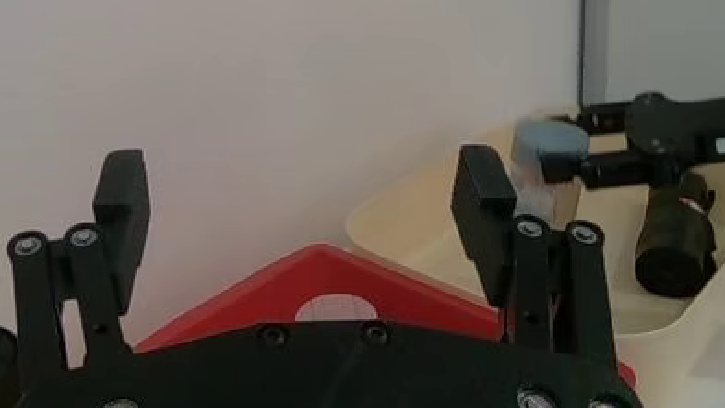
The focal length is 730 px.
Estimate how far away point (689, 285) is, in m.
0.59
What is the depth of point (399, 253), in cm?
66.3
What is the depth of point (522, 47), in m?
0.91
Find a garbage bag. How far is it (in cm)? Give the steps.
Pixel: (674, 240)
Endpoints: (639, 235), (714, 235)
Apparent size = 714 - 639 = 75 px
True size ≈ 6.4 cm
Distance from the camera = focal length × true size / apparent size = 730 × 6.4 / 75 = 62.3 cm
